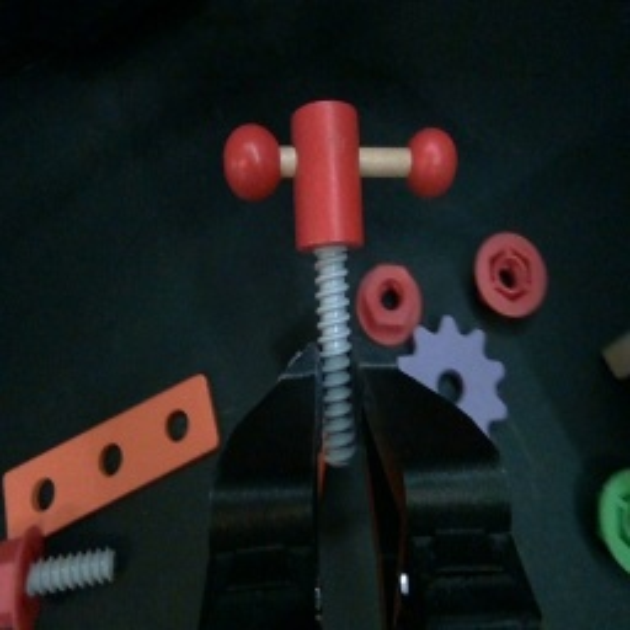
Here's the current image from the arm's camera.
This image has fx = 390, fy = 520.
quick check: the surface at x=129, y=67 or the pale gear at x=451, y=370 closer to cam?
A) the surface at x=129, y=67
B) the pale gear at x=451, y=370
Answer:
B
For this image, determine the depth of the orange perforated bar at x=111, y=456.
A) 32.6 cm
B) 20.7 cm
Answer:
B
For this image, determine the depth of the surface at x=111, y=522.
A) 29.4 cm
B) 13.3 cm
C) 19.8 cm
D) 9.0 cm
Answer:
C
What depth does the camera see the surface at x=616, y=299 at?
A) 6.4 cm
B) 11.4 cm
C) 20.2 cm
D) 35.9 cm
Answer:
C
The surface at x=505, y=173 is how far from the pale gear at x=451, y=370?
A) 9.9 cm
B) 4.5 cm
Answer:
A
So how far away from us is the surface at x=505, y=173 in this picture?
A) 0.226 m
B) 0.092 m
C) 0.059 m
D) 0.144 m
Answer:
A
